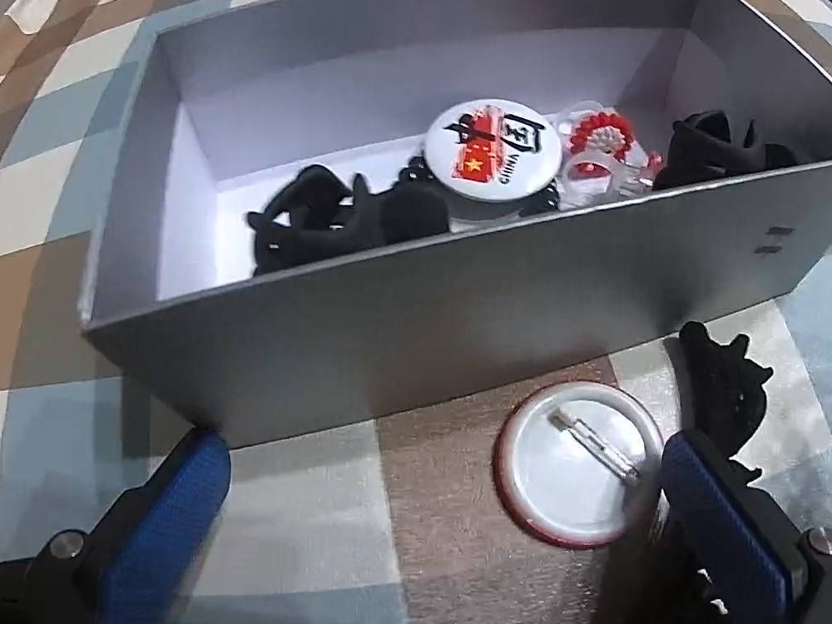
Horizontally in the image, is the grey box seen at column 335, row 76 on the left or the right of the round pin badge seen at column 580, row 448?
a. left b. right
a. left
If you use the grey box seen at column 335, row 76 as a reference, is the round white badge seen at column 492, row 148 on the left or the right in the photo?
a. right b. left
a. right
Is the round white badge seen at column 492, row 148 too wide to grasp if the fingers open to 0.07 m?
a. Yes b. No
b. No
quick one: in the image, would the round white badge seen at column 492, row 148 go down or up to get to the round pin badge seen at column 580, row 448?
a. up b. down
b. down
